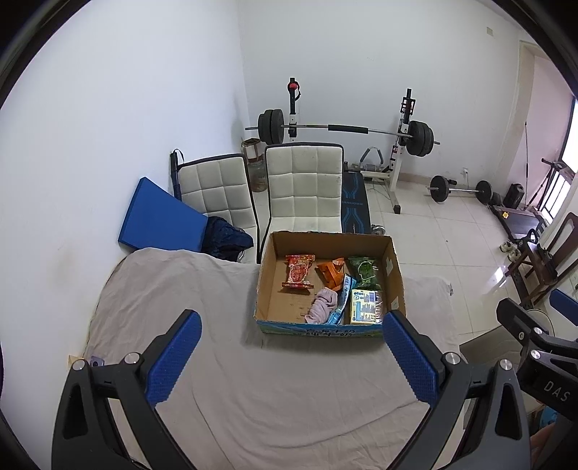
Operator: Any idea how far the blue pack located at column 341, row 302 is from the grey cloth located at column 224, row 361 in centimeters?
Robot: ~35.2 cm.
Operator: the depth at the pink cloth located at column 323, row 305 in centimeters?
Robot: ~55.4 cm.
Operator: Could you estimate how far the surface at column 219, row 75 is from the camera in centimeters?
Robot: ~126.3 cm.
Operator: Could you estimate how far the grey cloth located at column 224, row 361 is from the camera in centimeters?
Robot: ~49.4 cm.
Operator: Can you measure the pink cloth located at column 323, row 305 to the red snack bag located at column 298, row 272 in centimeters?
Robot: ~13.3 cm.
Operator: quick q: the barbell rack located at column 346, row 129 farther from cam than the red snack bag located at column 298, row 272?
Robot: Yes.
